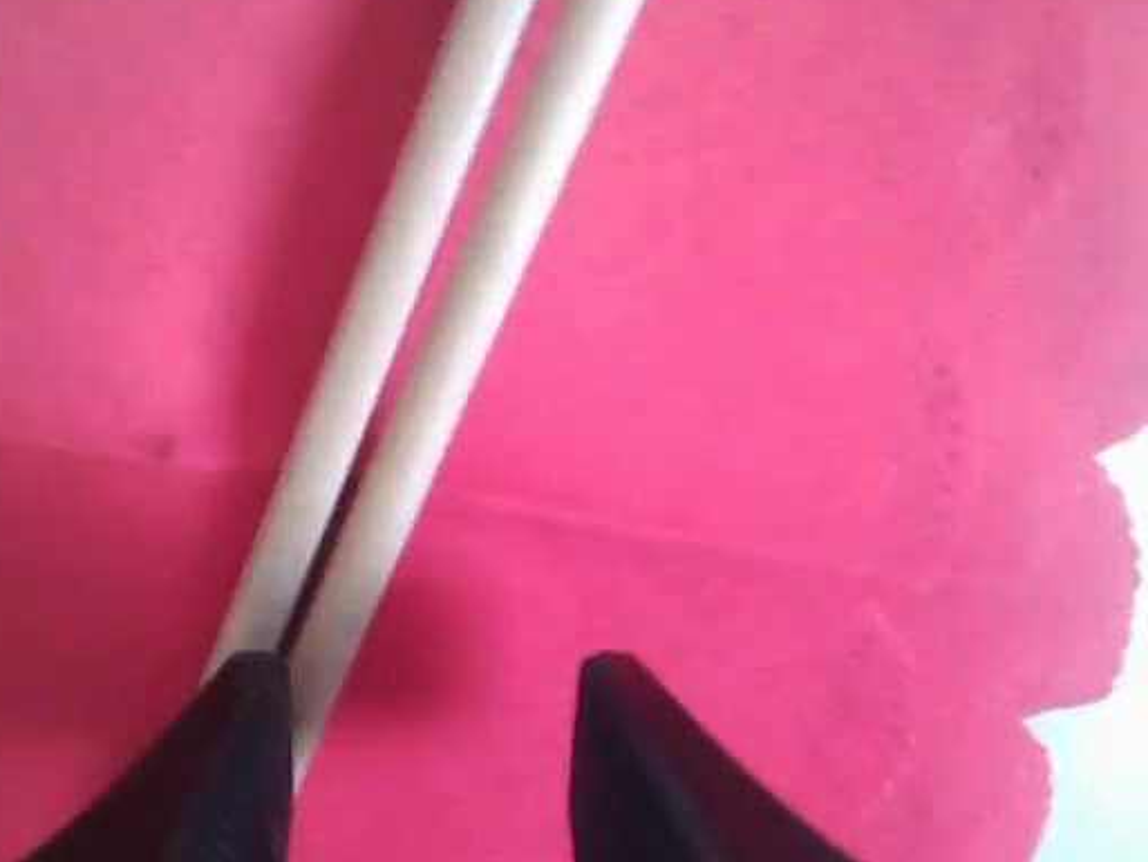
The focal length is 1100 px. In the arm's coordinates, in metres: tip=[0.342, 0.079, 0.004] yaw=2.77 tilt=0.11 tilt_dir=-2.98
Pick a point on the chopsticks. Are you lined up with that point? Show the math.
Chopsticks: at (403, 269)
Spot straight below the gripper: (427, 669)
Error right in the image: about -0.003 m
Error up in the image: about 0.049 m
Image right, in the arm's axes = (cos(yaw), sin(yaw)) = (cos(2.77), sin(2.77)) = (-0.932, 0.363)
Image up, in the arm's axes = (-sin(yaw), cos(yaw)) = (-0.363, -0.932)
Move = error right * image right + error up * image up = -0.003 * (-0.932, 0.363) + 0.049 * (-0.363, -0.932) = (-0.015, -0.047) m
Goal = tip + move = (0.342, 0.079) + (-0.015, -0.047) = (0.327, 0.032) m
Distance to move = sqrt((-0.015)^2 + (-0.047)^2) = 0.049 m
Lined up (within 0.02 m)? 0.049 >= 0.02, so no
